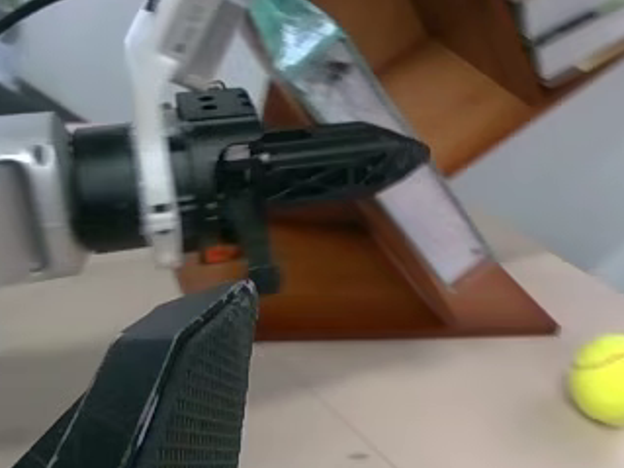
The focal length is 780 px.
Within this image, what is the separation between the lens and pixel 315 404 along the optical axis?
1.494 ft

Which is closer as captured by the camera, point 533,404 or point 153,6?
point 153,6

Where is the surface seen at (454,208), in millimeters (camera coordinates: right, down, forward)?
(80, -14, 425)

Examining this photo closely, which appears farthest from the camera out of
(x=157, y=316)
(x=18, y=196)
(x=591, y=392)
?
(x=591, y=392)

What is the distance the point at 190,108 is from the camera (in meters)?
0.326

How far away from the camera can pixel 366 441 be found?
0.435 m

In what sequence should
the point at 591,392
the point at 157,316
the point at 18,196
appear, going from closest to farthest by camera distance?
the point at 157,316 < the point at 18,196 < the point at 591,392

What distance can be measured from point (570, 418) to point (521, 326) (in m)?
0.091

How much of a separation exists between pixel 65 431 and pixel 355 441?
378mm

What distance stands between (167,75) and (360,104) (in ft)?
0.298

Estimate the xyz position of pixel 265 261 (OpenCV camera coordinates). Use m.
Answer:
(-0.018, 0.011, 0.322)

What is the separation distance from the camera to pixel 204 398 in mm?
83

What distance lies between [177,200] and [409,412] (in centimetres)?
22.5

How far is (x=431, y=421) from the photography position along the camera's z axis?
18.23 inches

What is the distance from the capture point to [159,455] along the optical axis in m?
0.070

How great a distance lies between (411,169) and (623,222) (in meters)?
0.539

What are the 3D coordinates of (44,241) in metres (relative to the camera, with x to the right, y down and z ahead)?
(-0.103, 0.003, 0.312)

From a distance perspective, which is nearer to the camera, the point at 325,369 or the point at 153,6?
the point at 153,6

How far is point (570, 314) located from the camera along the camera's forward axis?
24.54 inches

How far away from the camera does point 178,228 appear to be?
1.042 ft

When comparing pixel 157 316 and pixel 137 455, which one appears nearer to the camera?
pixel 137 455

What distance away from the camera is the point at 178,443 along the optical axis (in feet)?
0.245

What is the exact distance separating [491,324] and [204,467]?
0.501 m
